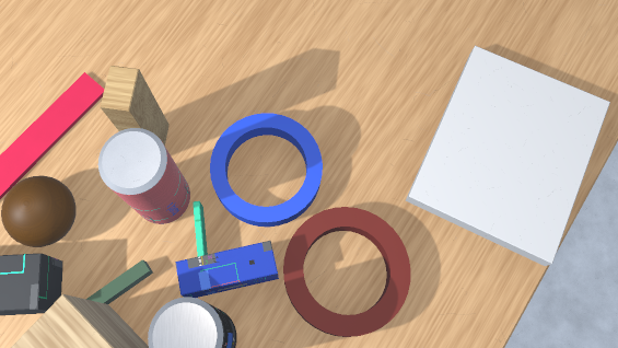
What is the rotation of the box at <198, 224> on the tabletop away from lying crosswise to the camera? 82°
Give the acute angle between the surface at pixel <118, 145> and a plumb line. 90°
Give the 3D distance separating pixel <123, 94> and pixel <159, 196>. 9 cm
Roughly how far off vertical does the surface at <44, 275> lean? 2°
